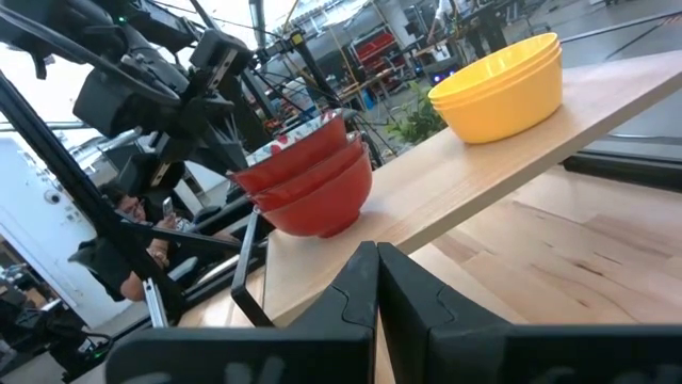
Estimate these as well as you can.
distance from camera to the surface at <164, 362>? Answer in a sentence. The depth at the surface at <164, 362> is 0.036m.
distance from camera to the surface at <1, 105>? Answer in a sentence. The depth at the surface at <1, 105> is 0.609m.
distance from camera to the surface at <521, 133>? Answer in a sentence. The depth at the surface at <521, 133> is 0.304m.
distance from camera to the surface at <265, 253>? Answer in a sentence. The depth at the surface at <265, 253> is 0.378m.
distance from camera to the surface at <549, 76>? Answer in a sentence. The depth at the surface at <549, 76> is 0.286m.
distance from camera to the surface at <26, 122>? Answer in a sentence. The depth at the surface at <26, 122> is 0.624m.
